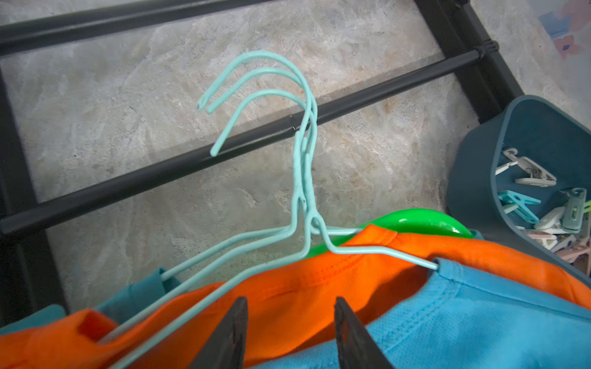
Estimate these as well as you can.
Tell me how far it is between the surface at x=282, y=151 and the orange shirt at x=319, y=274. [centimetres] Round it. About 15 cm.
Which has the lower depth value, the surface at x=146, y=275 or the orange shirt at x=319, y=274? The orange shirt at x=319, y=274.
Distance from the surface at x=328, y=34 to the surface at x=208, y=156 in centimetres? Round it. About 23 cm.
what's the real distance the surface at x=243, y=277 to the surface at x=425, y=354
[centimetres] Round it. About 10 cm.
